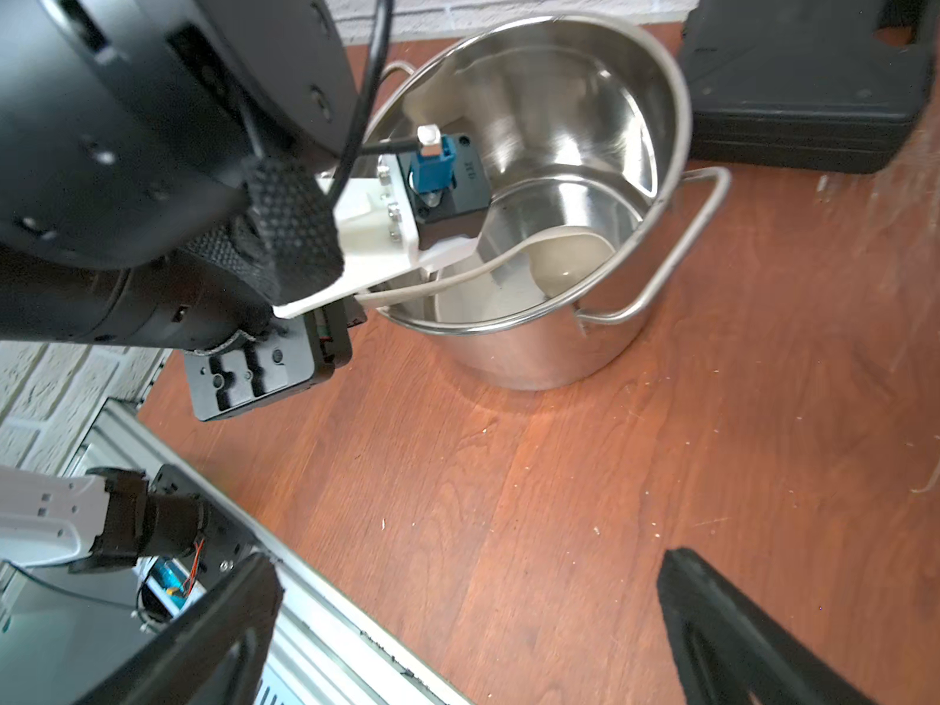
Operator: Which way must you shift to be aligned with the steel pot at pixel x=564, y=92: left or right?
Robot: right
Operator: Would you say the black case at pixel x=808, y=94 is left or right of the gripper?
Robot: right
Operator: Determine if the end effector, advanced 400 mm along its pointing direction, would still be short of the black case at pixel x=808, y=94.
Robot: no
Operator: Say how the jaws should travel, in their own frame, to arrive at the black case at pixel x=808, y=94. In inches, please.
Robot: right 10.8, up 4.6 and forward 12.5
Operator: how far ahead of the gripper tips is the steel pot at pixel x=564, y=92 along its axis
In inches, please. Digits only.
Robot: 14.1
